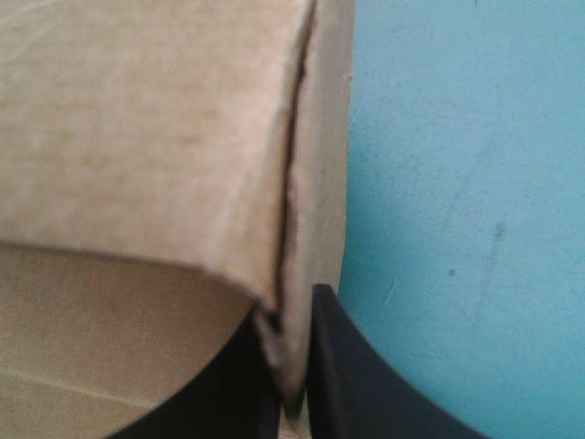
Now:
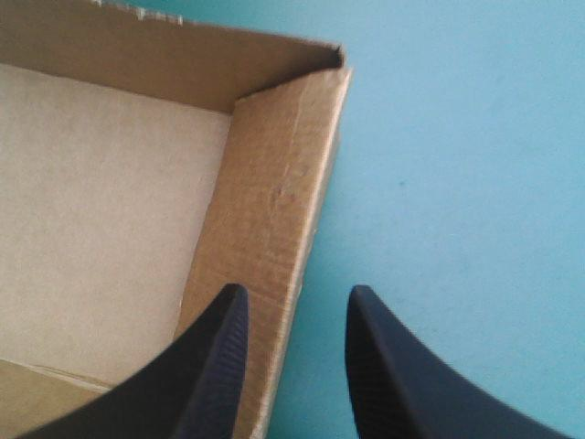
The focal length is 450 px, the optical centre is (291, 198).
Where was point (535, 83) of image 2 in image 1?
out of view
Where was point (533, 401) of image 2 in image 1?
out of view
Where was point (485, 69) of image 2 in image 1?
out of view
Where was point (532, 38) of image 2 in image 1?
out of view
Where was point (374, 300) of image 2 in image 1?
on the gripper
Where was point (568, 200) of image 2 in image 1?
out of view
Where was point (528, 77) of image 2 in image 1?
out of view
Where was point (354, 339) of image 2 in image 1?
on the gripper
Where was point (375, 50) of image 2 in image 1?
out of view
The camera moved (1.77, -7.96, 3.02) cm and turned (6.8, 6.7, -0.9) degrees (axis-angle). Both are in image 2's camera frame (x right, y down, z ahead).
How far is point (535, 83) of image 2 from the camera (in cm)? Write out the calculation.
Match in image 1: out of view, so can't triangulate
Depth ≈ 28.0 cm
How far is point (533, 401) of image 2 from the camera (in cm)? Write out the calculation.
Match in image 1: out of view, so can't triangulate
Depth ≈ 26.1 cm
